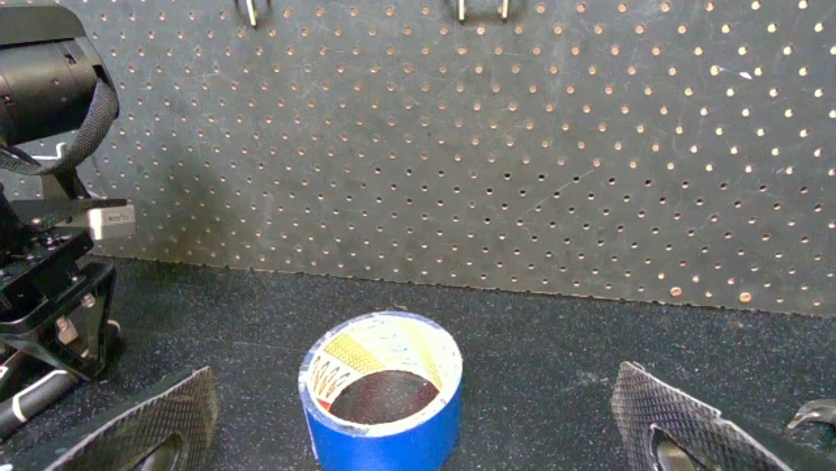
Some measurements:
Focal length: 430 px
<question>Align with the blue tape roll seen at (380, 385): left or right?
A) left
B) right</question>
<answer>A</answer>
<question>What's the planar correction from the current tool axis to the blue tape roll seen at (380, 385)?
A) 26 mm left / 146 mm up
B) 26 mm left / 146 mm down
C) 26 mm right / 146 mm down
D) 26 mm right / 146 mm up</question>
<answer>B</answer>
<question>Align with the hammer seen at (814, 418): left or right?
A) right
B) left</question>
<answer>A</answer>
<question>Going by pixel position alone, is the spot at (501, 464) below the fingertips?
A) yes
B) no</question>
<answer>A</answer>
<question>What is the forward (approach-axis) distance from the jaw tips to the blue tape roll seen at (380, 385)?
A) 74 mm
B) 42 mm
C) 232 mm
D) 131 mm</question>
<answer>D</answer>
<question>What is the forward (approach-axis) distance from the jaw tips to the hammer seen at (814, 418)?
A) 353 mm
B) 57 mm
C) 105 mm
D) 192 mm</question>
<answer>C</answer>
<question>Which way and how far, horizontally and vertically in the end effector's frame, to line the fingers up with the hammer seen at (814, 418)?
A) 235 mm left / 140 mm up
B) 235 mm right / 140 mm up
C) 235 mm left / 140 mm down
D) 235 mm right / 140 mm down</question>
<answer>D</answer>
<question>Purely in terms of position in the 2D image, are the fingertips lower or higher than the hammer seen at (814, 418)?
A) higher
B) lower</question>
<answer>A</answer>
